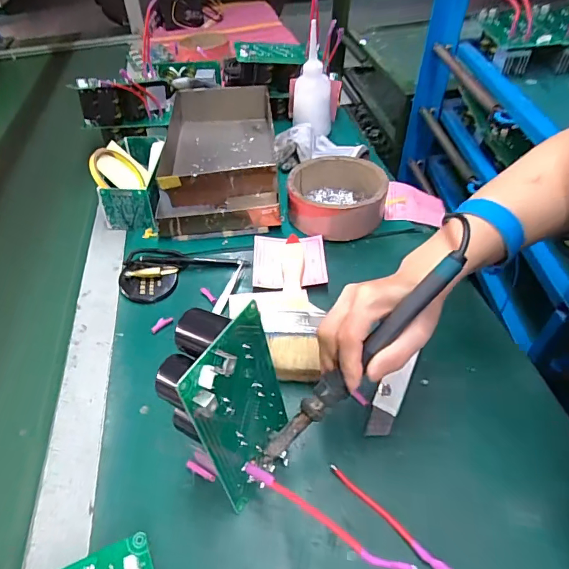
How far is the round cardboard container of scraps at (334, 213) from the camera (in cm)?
55.4
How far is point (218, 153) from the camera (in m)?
0.618
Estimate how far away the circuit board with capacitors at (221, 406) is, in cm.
31.1
